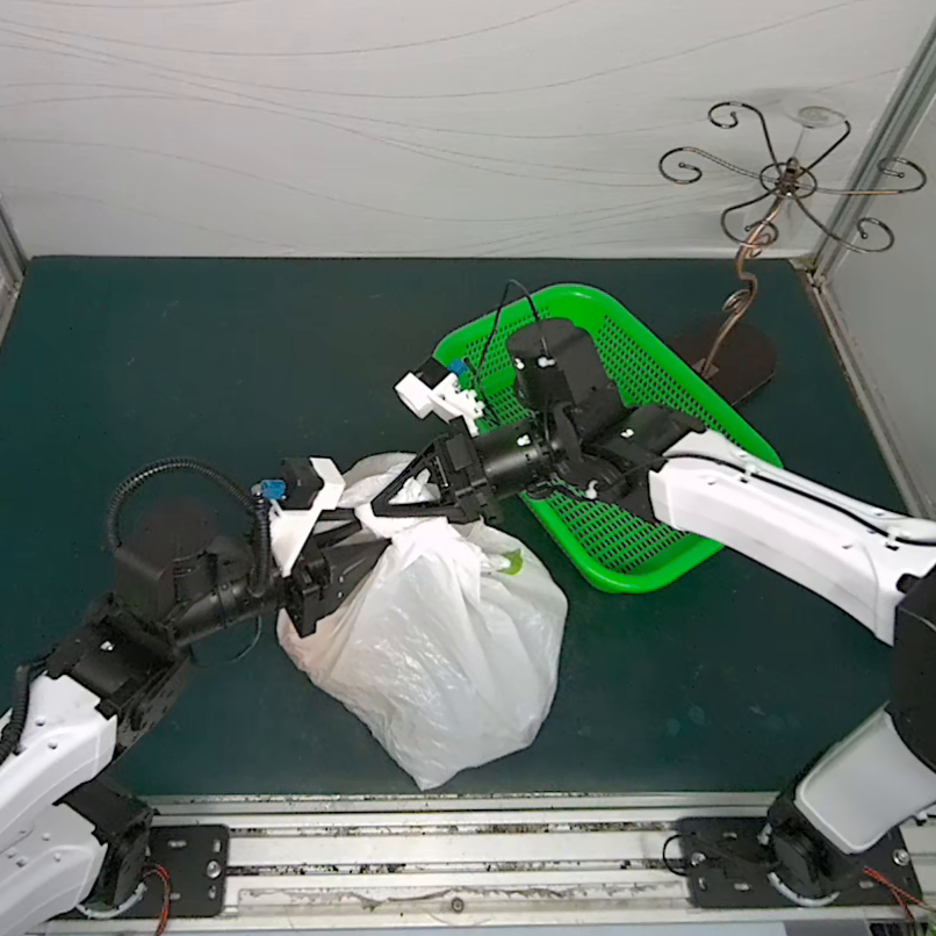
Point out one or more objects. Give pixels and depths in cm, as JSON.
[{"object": "bronze ornate hook stand", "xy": [729, 354], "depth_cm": 107.2}]
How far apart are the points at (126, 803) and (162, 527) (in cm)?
24.8
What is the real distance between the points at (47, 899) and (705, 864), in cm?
54.7
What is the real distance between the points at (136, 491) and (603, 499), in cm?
33.1
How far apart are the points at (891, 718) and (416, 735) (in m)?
0.40
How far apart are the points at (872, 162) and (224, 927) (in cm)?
114.6
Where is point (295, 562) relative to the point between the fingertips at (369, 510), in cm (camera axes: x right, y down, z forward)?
-5.6, 2.8, -6.5
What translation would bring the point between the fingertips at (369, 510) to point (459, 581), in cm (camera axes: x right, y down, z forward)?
7.4, 5.1, -3.3
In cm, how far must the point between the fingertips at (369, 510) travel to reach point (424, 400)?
10.7
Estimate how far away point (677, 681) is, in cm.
85.7
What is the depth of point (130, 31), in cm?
99.1
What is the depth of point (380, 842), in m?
0.77
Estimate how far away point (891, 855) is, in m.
0.76
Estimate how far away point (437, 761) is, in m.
0.76
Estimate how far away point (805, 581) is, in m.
0.54
